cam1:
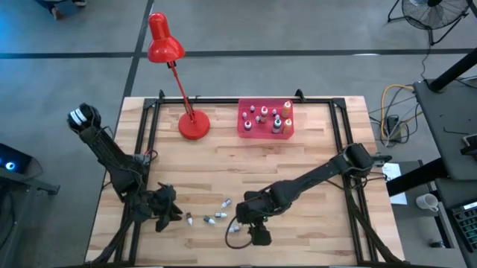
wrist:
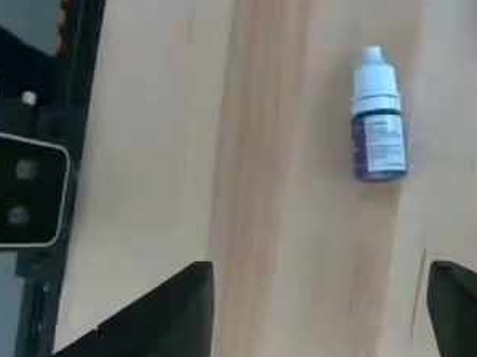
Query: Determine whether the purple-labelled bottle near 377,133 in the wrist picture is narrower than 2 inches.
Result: yes
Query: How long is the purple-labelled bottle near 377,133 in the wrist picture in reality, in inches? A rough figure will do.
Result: Based on the photo, the length of the purple-labelled bottle near 377,133 in the wrist picture is estimated at 2 inches.
